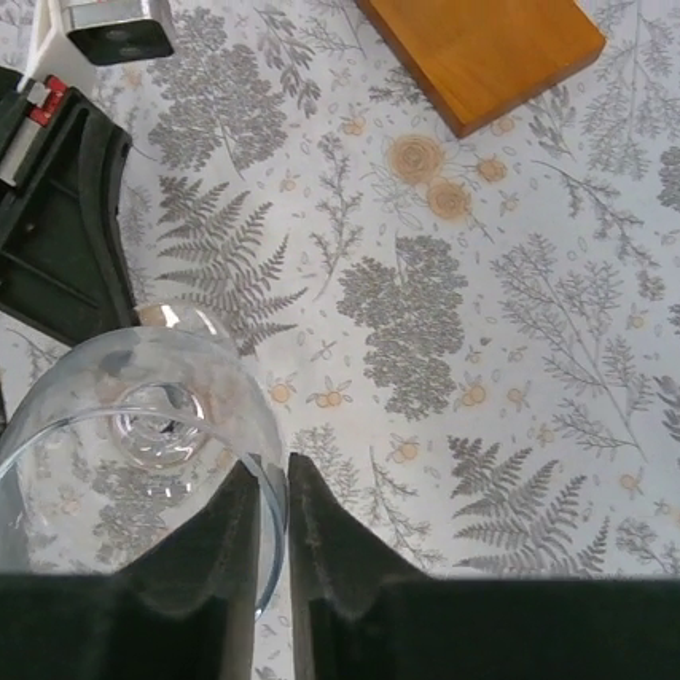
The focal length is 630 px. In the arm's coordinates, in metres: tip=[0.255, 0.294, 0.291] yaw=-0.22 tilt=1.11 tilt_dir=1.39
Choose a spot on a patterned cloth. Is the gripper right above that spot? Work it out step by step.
Patterned cloth: at (515, 327)
Going straight down, the gripper lands at: (315, 513)
Gap right in the picture ≈ 0.137 m
Gap up in the picture ≈ 0.123 m
Picture right, in the arm's axes = (cos(yaw), sin(yaw)) = (cos(-0.22), sin(-0.22)) = (0.976, -0.218)
Picture up, in the arm's axes = (-sin(yaw), cos(yaw)) = (0.218, 0.976)
Move = gap right × picture right + gap up × picture up = 0.137 × (0.976, -0.218) + 0.123 × (0.218, 0.976) = (0.161, 0.090) m
Goal = tip + move = (0.255, 0.294) + (0.161, 0.090) = (0.416, 0.384) m
Distance to move = √(0.161² + 0.090²) = 0.184 m
Lined up (within 0.02 m)? 0.184 ≥ 0.02, so no
